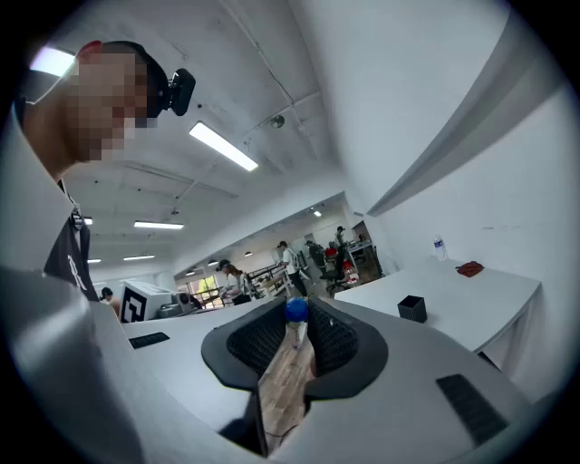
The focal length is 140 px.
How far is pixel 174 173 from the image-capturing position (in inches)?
76.89

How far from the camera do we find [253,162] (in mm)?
2040

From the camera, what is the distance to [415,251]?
1238 millimetres

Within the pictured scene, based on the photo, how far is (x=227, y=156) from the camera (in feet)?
5.510

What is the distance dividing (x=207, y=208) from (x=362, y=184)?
423.8cm

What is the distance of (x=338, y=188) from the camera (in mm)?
2735

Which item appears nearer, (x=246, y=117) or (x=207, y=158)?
(x=246, y=117)

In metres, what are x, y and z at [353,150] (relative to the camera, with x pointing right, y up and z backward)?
(0.763, 1.014, -1.506)

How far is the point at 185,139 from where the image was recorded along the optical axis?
1470 millimetres

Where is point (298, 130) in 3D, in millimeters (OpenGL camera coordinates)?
(90, 1803, -2119)

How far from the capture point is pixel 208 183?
2.785 meters

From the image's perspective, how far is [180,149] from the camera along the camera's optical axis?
1.592 m

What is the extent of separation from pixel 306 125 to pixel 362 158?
1.166 meters

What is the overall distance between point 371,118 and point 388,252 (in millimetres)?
2363

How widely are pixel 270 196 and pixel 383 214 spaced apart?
2485mm

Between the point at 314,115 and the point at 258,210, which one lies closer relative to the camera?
the point at 314,115

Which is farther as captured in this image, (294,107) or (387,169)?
(294,107)

